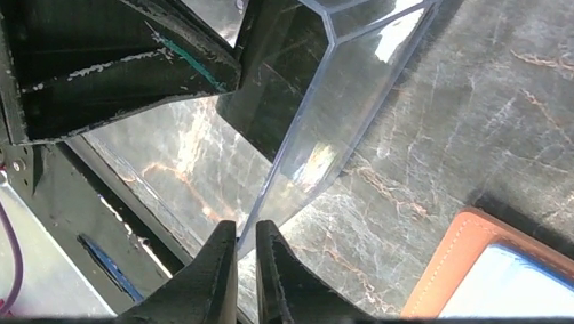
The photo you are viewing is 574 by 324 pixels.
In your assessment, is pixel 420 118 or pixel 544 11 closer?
pixel 544 11

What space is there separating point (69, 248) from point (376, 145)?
0.323 metres

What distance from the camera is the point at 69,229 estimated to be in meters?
0.393

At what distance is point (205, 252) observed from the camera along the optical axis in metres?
0.112

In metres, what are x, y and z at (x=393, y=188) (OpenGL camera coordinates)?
(0.039, -0.010, -0.185)

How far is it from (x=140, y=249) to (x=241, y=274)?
99 millimetres

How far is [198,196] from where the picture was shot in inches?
10.49

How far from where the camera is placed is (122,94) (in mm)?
166

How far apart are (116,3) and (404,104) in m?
0.097

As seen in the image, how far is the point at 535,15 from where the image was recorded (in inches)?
5.31

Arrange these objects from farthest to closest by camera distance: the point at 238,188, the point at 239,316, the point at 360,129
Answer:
1. the point at 239,316
2. the point at 238,188
3. the point at 360,129

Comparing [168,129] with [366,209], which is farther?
[168,129]

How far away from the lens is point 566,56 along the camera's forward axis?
134 mm

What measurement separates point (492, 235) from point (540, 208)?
0.016 m

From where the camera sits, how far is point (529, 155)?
0.493 ft

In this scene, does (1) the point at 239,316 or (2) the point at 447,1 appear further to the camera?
(1) the point at 239,316

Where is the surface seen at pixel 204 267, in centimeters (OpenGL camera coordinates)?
(-1.8, -2.2, -10.2)

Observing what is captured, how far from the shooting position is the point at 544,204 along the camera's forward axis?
153 millimetres

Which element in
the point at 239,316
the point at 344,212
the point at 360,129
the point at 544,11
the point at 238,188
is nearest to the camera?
the point at 544,11

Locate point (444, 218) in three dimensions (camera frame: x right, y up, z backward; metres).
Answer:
(0.055, -0.020, -0.177)

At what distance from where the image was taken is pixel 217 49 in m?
0.172

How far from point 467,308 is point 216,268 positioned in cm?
10.7
